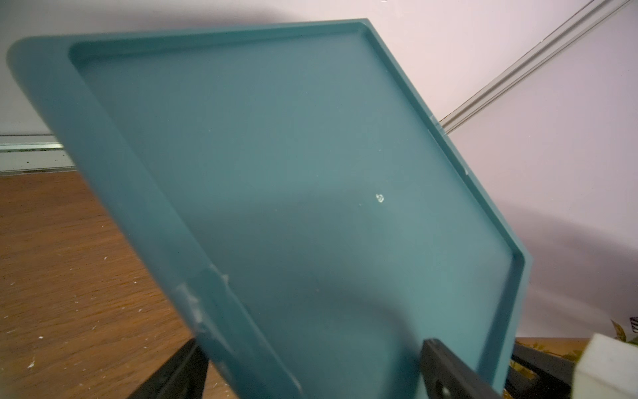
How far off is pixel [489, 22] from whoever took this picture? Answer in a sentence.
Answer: In this image, the depth of pixel [489, 22] is roughly 33.6 cm.
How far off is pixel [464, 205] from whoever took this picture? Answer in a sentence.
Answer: In this image, the depth of pixel [464, 205] is roughly 15.4 cm.
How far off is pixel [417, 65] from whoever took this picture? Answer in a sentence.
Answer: In this image, the depth of pixel [417, 65] is roughly 36.6 cm.
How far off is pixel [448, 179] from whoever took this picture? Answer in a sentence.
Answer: In this image, the depth of pixel [448, 179] is roughly 15.7 cm.
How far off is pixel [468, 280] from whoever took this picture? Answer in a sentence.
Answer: In this image, the depth of pixel [468, 280] is roughly 12.8 cm.
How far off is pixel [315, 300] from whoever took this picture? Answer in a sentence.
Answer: In this image, the depth of pixel [315, 300] is roughly 8.2 cm.
